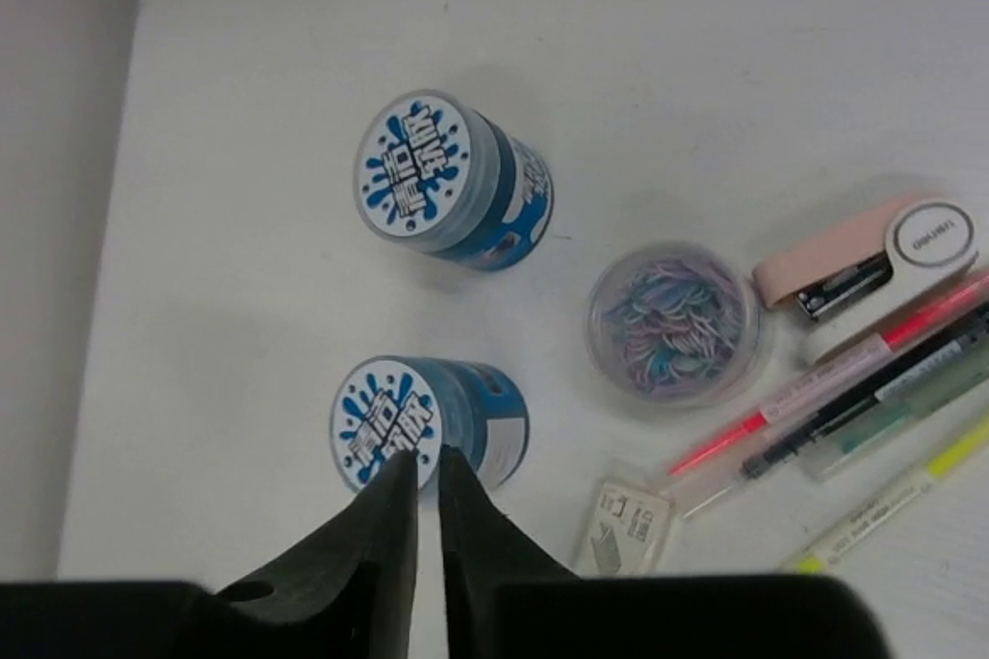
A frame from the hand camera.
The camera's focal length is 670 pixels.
Is the beige block positioned less than 22cm from the arm's fingertips? Format: JSON
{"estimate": true}
how far forward along the tool axis is the pink stapler relative to the finger tips
I need it in cm. Format: JSON
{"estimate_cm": 9.3}
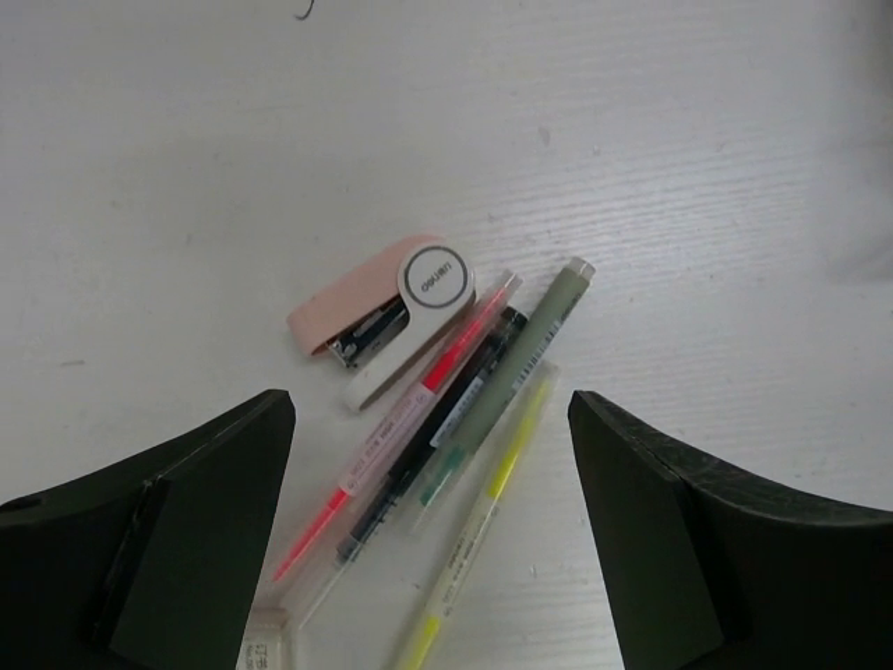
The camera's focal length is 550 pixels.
Is the red pen at (x=405, y=426) positioned less than 4cm from the arm's fingertips? Format: JSON
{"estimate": false}
how far forward along the tool axis is the grey-green pen at (x=530, y=349) relative to the finger tips
I need it in cm. Format: JSON
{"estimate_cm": 4.0}
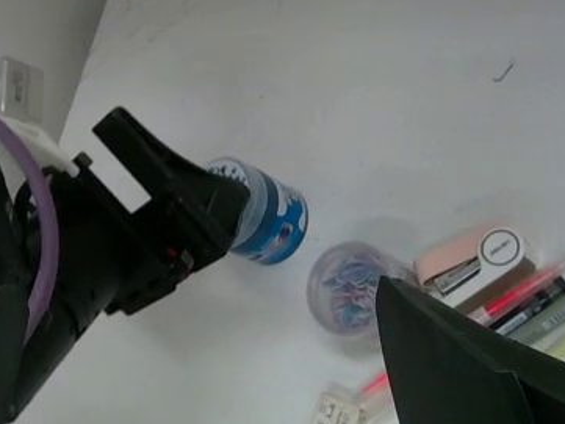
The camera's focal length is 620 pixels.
Is the pens at (x=536, y=298) positioned less than 49cm from the arm's fingertips? Format: JSON
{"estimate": true}
